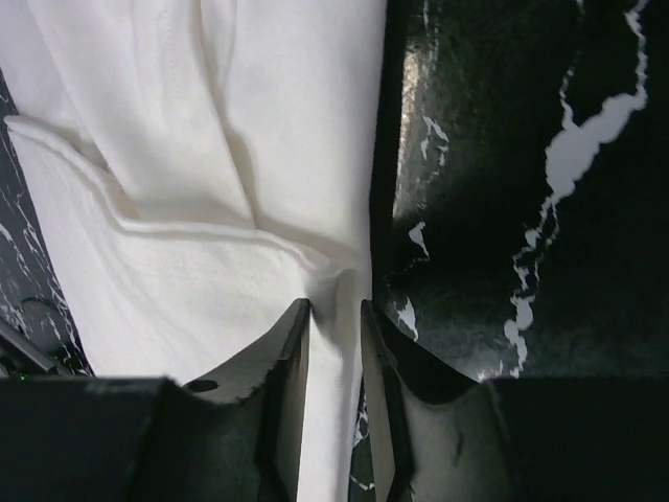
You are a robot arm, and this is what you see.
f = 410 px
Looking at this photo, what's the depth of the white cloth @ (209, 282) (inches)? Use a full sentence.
The depth at the white cloth @ (209, 282) is 6.6 inches.
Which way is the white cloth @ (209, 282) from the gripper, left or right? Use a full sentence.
Measured against the claw, the white cloth @ (209, 282) lies left.
